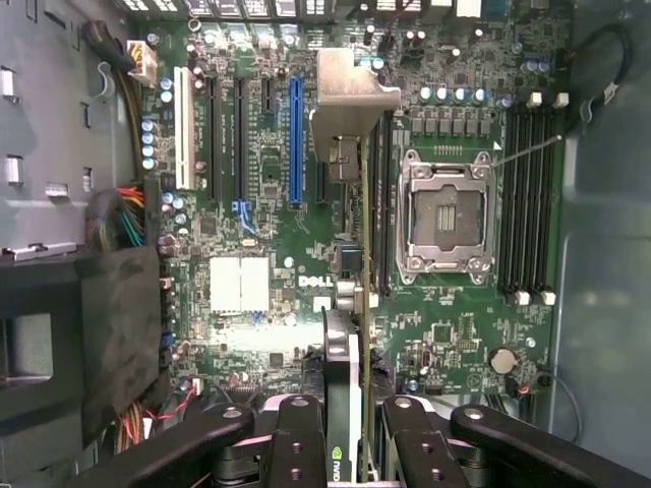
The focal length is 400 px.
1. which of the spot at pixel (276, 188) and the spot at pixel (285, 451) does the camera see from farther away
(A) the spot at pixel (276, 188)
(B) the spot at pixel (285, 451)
A
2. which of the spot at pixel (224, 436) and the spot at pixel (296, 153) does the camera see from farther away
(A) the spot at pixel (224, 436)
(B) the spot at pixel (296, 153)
B
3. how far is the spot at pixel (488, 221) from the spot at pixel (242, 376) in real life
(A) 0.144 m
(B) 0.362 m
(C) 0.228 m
C
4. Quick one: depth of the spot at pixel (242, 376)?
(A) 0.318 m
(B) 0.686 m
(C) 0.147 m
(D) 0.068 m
A
